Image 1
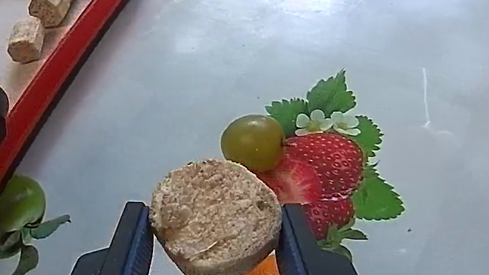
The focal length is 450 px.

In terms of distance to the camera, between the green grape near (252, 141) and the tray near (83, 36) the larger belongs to the tray.
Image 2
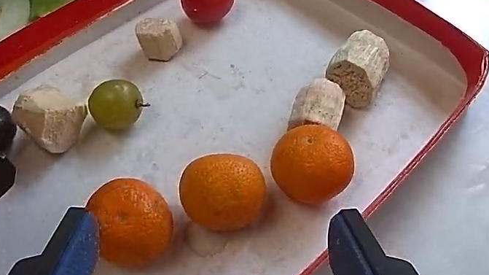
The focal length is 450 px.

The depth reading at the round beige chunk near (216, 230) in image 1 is 4.3 inches.
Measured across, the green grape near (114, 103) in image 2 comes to 1.1 inches.
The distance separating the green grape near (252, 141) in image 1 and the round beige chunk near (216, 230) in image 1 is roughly 3.3 inches.
